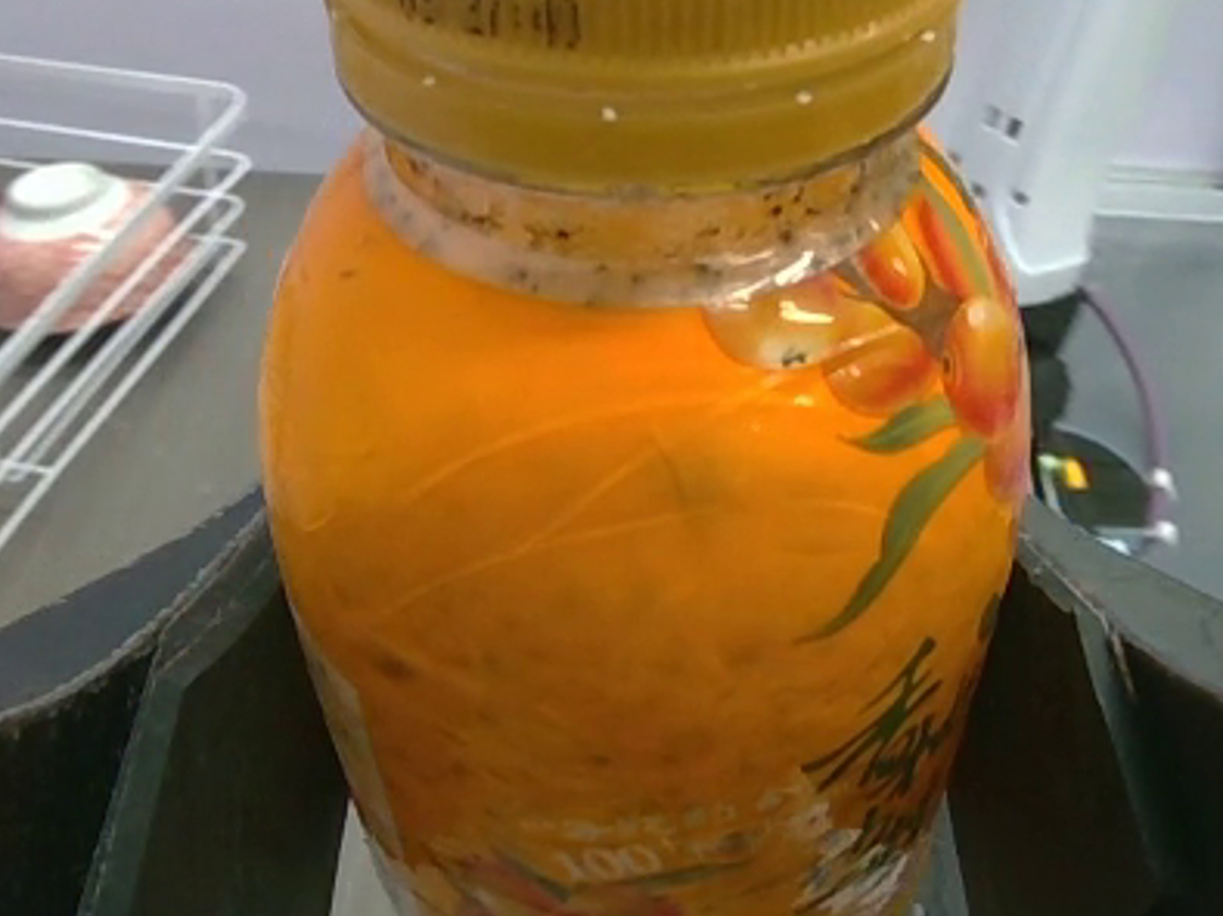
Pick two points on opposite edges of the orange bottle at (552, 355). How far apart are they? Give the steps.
True size ≈ 5.5 cm
Edges: (268, 355), (1019, 355)
Apparent size = 1019 - 268 = 751 px
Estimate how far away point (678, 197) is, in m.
0.070
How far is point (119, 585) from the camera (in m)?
0.097
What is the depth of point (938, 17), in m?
0.072
